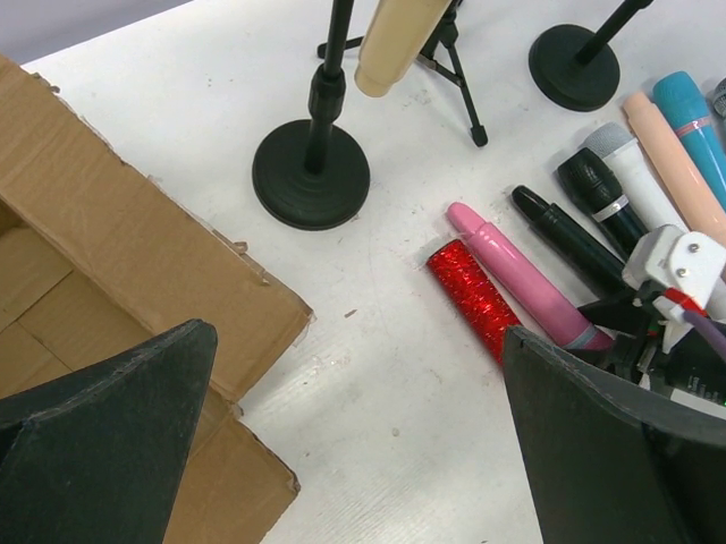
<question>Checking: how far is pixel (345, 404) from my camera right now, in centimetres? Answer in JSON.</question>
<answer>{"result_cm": 41.9}</answer>
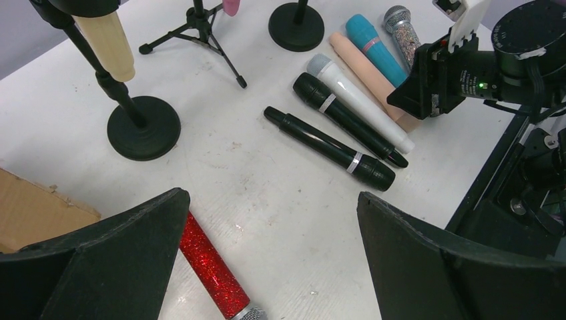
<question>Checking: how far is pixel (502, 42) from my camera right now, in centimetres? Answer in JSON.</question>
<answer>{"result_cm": 26.5}</answer>
